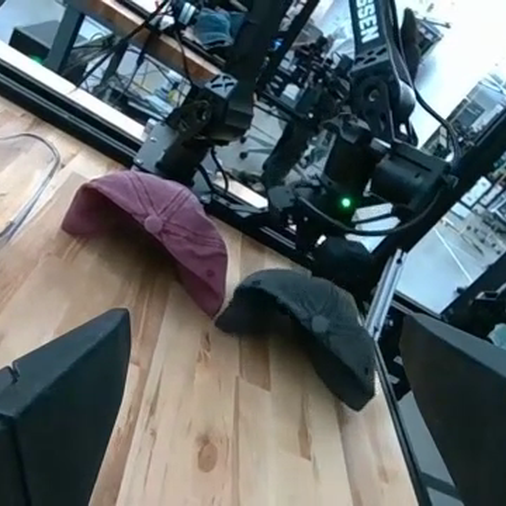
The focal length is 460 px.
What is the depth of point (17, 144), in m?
0.570
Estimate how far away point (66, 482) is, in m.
0.075
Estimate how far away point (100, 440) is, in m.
0.089
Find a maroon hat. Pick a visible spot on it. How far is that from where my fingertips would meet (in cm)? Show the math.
Where the fingertips would meet: pixel (278, 336), depth ≈ 11.0 cm
Maroon hat: pixel (153, 198), depth ≈ 45.2 cm
Forward = object depth - fingertip depth = 45.2 - 11.0 = 34.2 cm
Right of the fingertips ≈ -9.2 cm
Down from the fingertips ≈ -7.6 cm
Distance = √(forward² + right² + down²) = √(34.2² + (-9.2)² + (-7.6)²) = 36.2 cm
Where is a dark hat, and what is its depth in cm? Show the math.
Pixel: (276, 290)
Opposite edges: (239, 284), (373, 364)
Span in the image = √((373 - 239)² + (364 - 284)²) = 156 px
Physical span ≈ 17.5 cm
Depth = focal length × physical span / span in the image = 460 × 17.5 / 156 = 51.6 cm
